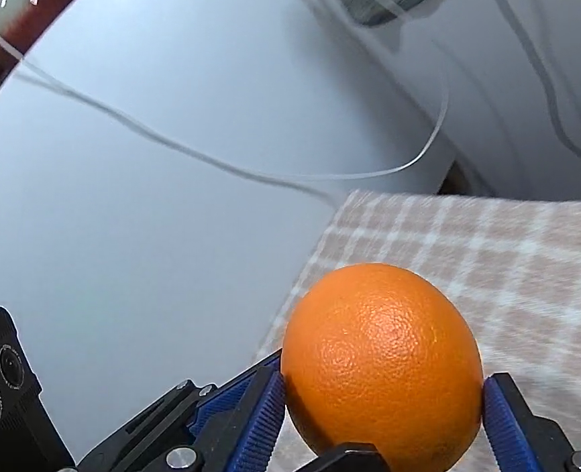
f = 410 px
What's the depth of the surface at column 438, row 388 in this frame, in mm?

96

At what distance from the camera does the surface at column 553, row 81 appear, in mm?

336

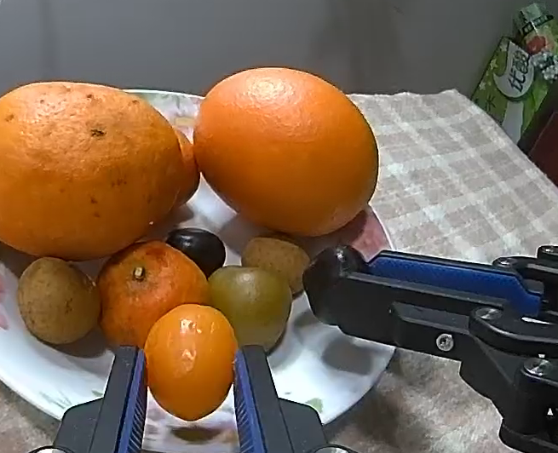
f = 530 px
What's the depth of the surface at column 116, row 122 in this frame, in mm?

150

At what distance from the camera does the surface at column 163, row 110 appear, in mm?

242

